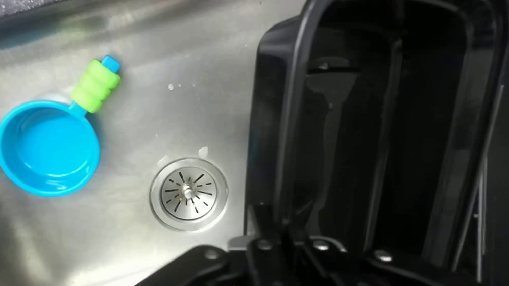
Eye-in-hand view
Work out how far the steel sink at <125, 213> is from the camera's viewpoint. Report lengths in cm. 54.5 cm.
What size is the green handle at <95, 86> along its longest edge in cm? 5.1 cm.
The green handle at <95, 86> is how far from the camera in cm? 41.9 cm.
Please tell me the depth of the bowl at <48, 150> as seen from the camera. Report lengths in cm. 48.1 cm.
